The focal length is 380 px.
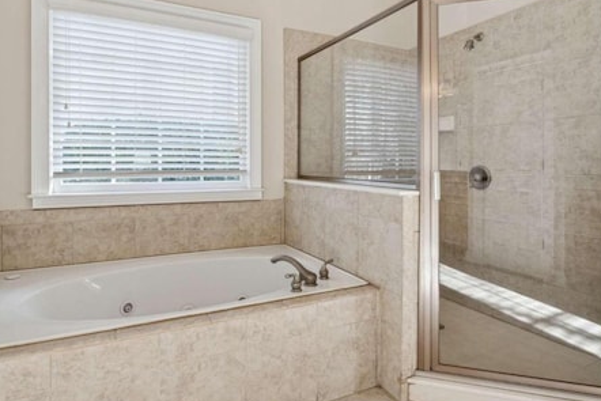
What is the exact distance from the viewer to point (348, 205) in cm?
198

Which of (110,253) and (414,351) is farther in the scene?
(110,253)

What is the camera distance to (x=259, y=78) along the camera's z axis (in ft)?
8.20

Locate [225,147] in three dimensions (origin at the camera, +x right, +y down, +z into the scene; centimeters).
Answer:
(-50, -36, 248)

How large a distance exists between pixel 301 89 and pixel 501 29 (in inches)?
51.0

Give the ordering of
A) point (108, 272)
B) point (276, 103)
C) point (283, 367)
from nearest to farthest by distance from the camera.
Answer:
point (283, 367)
point (108, 272)
point (276, 103)

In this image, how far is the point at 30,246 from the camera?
2.03 m

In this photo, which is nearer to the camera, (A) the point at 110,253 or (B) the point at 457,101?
(B) the point at 457,101

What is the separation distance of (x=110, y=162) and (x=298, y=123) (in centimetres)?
123

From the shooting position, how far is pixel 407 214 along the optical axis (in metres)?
1.64

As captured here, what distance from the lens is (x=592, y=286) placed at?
159 cm

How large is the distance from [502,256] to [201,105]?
193 cm

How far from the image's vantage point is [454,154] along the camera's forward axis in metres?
1.74

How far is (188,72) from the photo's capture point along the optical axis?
2.31m

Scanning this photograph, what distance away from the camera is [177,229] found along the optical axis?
2356 millimetres

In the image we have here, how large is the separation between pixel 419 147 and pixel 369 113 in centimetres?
53

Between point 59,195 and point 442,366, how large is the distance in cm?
209

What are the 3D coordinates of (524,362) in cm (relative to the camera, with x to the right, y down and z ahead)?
(97, 69, 169)

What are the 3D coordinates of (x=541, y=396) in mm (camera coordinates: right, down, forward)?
(953, 764, 1560)

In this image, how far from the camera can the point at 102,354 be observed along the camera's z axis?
4.23 feet

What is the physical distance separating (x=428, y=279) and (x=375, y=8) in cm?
222

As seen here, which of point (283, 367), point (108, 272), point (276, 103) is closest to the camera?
point (283, 367)
